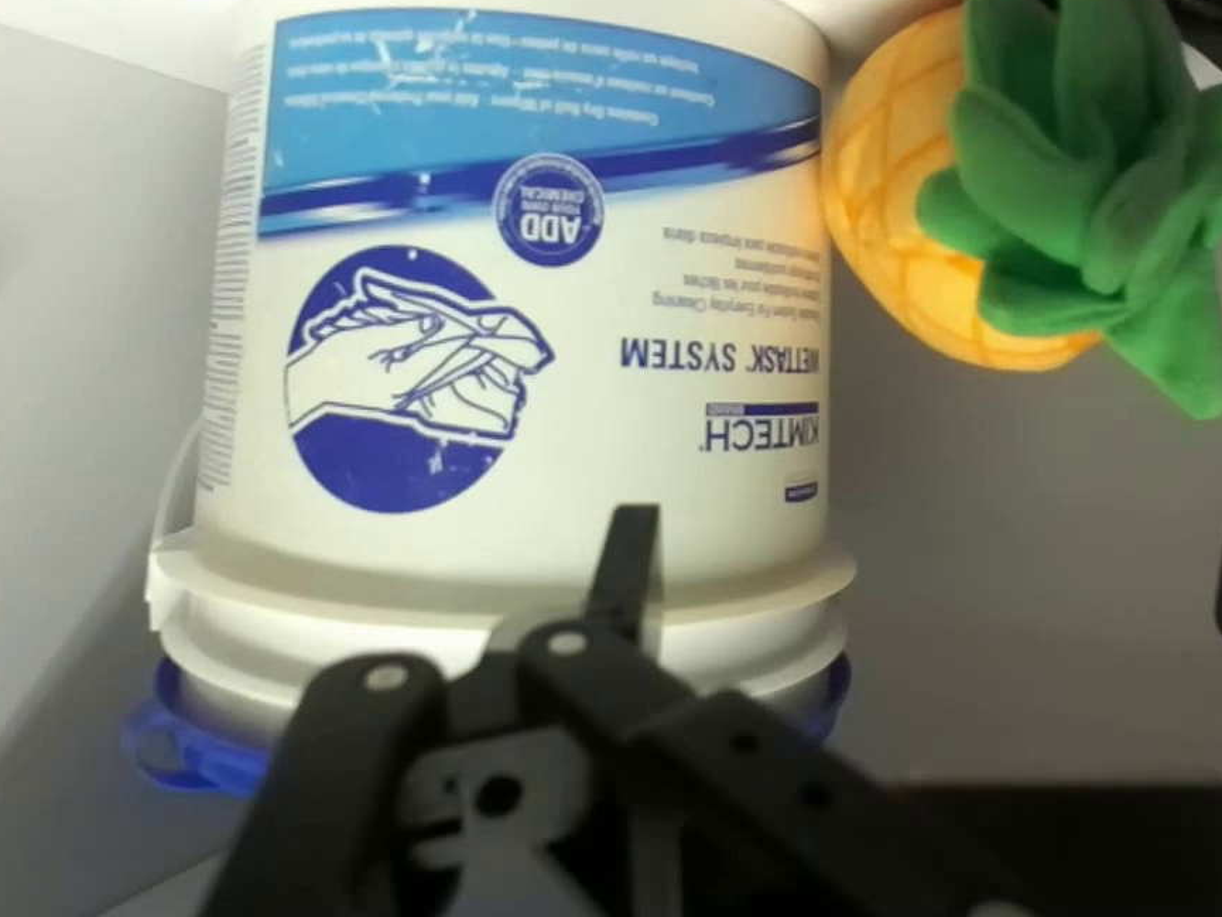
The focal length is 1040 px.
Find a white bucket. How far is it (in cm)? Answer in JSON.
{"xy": [560, 308], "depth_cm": 21.7}
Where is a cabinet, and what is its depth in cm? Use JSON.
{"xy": [7, 182], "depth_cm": 30.6}
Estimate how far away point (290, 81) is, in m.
0.225
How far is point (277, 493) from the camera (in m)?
0.226
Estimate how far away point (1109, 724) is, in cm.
39.9
